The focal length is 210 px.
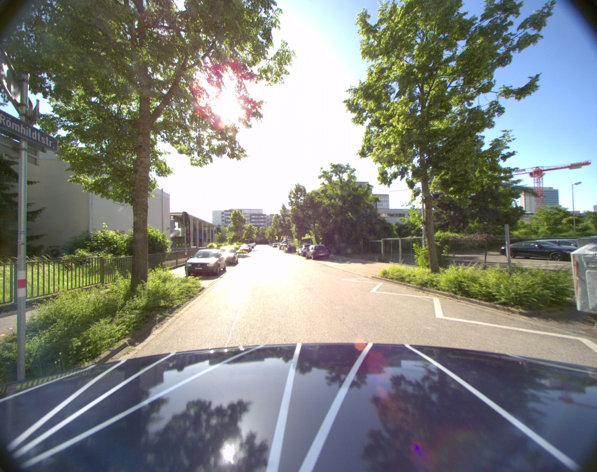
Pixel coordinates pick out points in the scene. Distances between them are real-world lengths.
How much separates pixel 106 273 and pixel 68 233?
9.00 m

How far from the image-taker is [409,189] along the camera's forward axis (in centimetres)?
882

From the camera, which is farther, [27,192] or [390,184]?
[27,192]

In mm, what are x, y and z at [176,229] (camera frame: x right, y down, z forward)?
(-20594, -1470, 34981)

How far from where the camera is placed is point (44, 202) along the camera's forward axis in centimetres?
1335

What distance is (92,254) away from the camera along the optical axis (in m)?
11.8

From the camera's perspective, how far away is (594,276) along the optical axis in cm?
328

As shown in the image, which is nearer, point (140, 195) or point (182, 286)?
point (140, 195)

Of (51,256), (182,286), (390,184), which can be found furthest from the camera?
(51,256)

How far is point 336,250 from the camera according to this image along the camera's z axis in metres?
26.2

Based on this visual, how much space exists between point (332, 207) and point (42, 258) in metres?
23.8

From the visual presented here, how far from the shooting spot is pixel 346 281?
9.62m

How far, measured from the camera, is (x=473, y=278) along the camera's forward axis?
18.3ft

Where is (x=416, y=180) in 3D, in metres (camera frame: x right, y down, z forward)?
(3.49, -1.73, 6.26)

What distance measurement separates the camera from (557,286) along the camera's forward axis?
15.2 ft

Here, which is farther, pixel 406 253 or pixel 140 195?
pixel 406 253

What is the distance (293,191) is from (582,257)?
2823 cm

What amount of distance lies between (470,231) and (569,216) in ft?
104

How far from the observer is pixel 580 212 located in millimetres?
38215

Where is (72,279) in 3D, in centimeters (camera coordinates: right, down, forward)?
(-925, 167, 852)

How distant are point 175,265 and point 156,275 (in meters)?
8.87

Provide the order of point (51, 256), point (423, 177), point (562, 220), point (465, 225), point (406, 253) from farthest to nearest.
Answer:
point (562, 220)
point (465, 225)
point (406, 253)
point (51, 256)
point (423, 177)

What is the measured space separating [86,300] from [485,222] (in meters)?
47.6
